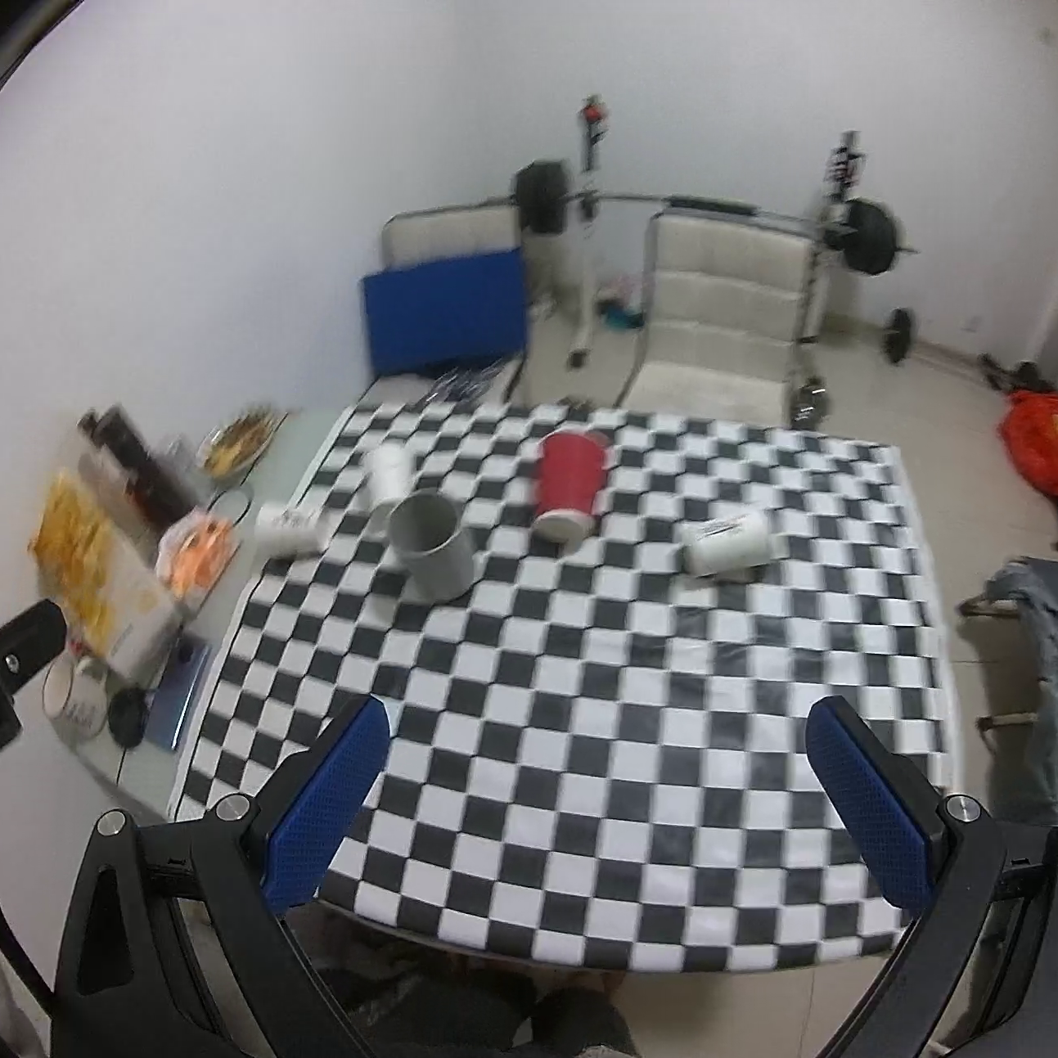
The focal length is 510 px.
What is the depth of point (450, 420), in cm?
73.1
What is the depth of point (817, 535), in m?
0.600
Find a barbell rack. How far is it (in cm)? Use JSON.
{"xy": [838, 221], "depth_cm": 152.9}
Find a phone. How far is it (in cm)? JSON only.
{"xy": [178, 695], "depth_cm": 46.8}
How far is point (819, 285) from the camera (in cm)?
183.9
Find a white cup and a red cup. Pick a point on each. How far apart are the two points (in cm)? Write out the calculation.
White cup: pixel (723, 544), depth ≈ 53.0 cm
Red cup: pixel (570, 486), depth ≈ 56.3 cm
Offset across the image ≈ 17.7 cm
Depth offset = 56.3 - 53.0 = 3.3 cm
Distance = √(offset across the image² + depth offset²) = √(17.7² + 3.3²) = 18.0 cm
